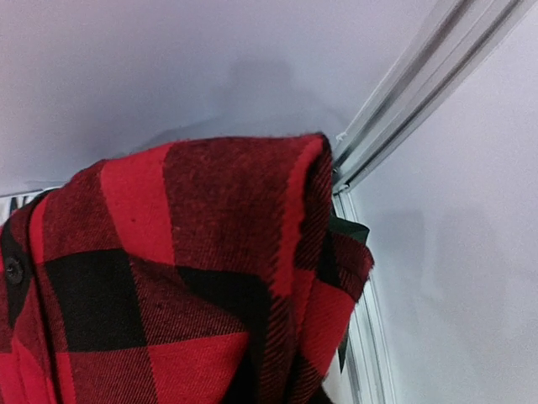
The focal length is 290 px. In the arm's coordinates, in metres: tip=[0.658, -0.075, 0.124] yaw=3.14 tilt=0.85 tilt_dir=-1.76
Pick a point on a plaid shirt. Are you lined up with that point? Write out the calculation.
Plaid shirt: pixel (181, 275)
Spot straight below the gripper: (273, 349)
Gap right in the picture ~ -0.031 m
Gap up in the picture ~ 0.024 m
Picture right, in the arm's axes = (cos(yaw), sin(yaw)) = (cos(3.14), sin(3.14)) = (-1.000, 0.002)
Picture up, in the arm's axes = (-sin(yaw), cos(yaw)) = (-0.002, -1.000)
Move = gap right * picture right + gap up * picture up = -0.031 * (-1.000, 0.002) + 0.024 * (-0.002, -1.000) = (0.031, -0.024) m
Target = tip + move = (0.658, -0.075) + (0.031, -0.024) = (0.689, -0.099) m
Length of the move = sqrt(0.031**2 + (-0.024)**2) = 0.039 m
Lined up (within 0.02 m)? 0.039 >= 0.02, so no
